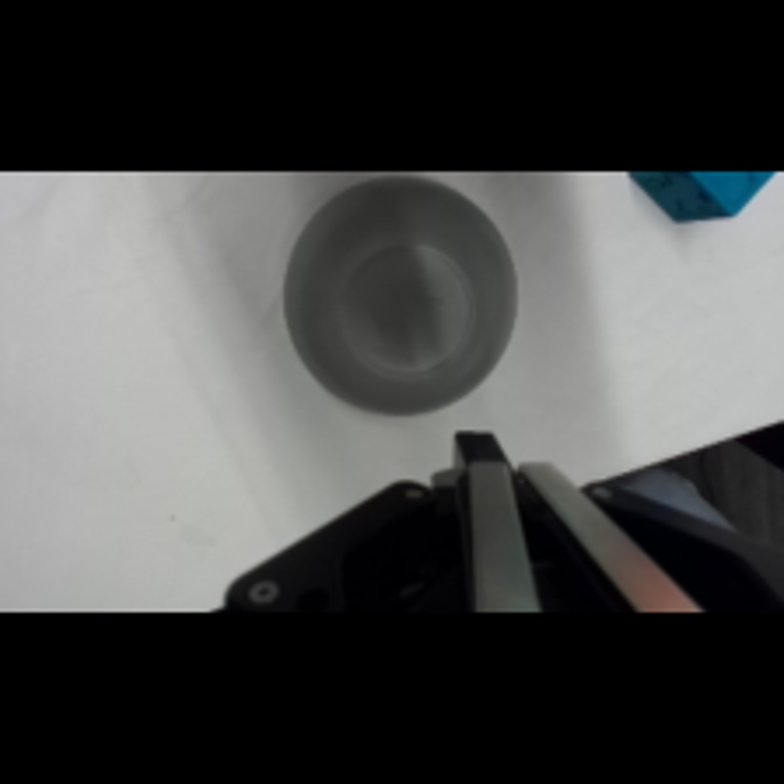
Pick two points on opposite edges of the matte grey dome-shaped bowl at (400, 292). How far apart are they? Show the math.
Actual size ~ 16.1 cm
Edge pixels: (288, 297), (516, 297)
Size in the image = 516 - 288 = 228 px
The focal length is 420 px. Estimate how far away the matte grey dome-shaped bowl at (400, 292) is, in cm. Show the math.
Distance = focal length * actual size / size in the image = 420 * 16.1 / 228 = 29.7 cm
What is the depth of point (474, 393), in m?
0.352
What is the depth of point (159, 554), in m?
0.376
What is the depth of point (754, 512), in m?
1.356
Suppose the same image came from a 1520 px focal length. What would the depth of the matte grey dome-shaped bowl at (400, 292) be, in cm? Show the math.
Distance = focal length * actual size / size in the image = 1520 * 16.1 / 228 = 107.3 cm
